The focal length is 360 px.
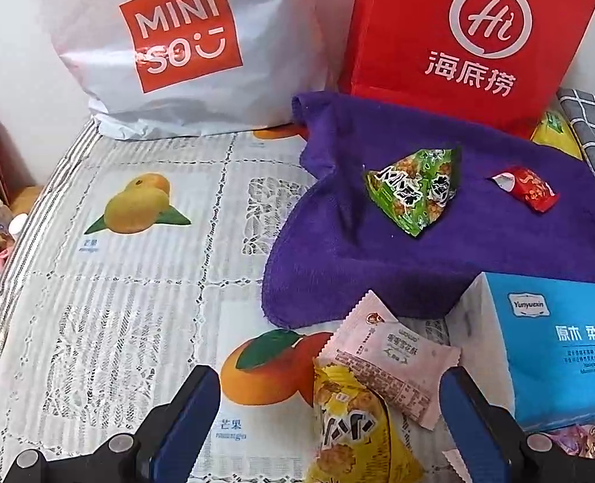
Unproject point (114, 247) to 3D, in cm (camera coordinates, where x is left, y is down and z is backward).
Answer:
(13.5, 0.2, -23.9)

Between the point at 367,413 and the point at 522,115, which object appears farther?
the point at 522,115

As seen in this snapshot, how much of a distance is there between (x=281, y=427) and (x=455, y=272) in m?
0.137

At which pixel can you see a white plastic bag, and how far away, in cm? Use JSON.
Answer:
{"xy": [174, 10], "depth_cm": 22.5}

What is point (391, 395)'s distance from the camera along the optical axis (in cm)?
17.8

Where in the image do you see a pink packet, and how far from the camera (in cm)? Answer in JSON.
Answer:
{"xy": [387, 368], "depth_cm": 18.1}

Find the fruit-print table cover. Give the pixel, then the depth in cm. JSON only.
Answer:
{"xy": [133, 281], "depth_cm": 22.3}

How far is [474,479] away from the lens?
6.7 cm

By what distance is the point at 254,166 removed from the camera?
0.986 ft

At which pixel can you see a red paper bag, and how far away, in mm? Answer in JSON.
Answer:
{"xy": [469, 10], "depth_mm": 243}

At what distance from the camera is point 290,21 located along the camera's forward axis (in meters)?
0.249

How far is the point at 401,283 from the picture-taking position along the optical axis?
7.96 inches

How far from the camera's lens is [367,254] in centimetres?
24.0

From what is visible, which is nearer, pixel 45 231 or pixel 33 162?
pixel 45 231

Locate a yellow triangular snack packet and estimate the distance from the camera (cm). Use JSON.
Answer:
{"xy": [359, 454], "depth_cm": 12.7}

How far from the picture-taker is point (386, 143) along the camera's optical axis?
0.332 m

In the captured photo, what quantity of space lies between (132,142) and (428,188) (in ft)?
0.910

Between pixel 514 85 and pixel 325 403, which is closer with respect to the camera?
pixel 325 403

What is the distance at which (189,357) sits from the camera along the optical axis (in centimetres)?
19.4

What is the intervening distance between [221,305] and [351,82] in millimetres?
247

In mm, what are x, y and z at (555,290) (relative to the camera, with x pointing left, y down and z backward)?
(-154, 26, -171)

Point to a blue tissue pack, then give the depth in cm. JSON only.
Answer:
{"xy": [567, 339], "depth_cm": 15.0}

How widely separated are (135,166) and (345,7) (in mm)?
282
